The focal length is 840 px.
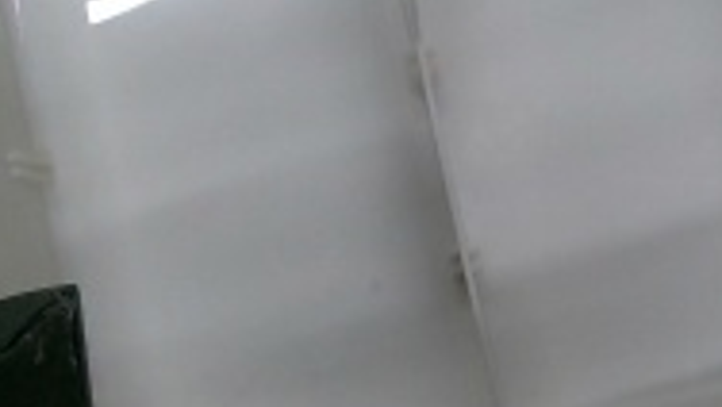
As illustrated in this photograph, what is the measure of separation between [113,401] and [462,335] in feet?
0.241

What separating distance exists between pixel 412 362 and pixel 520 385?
2.2 centimetres

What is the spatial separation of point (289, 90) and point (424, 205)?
0.119 feet

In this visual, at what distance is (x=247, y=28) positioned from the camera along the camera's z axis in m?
0.177

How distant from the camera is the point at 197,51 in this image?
0.586 ft

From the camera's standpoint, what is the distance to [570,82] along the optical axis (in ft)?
0.542

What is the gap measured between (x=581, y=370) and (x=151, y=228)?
0.092 m

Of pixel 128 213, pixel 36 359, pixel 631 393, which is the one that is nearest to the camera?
pixel 36 359

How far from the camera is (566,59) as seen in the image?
0.166 m

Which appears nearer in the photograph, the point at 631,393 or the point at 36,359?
the point at 36,359

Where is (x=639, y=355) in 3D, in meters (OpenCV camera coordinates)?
(0.054, 0.030, 0.158)

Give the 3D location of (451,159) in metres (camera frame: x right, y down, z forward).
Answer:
(0.018, -0.009, 0.168)

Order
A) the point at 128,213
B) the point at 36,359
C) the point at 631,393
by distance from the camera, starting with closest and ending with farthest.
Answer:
the point at 36,359 → the point at 631,393 → the point at 128,213

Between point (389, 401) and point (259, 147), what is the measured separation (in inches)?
2.28

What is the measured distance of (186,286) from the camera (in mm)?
174

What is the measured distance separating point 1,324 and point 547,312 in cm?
10.7

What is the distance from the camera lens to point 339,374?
16.7 centimetres

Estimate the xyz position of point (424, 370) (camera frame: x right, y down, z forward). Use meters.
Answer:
(0.013, 0.034, 0.164)

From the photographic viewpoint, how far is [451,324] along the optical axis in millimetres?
164

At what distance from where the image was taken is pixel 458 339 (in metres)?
0.164

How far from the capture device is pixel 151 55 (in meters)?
0.180

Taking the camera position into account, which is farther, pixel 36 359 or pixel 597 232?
pixel 597 232
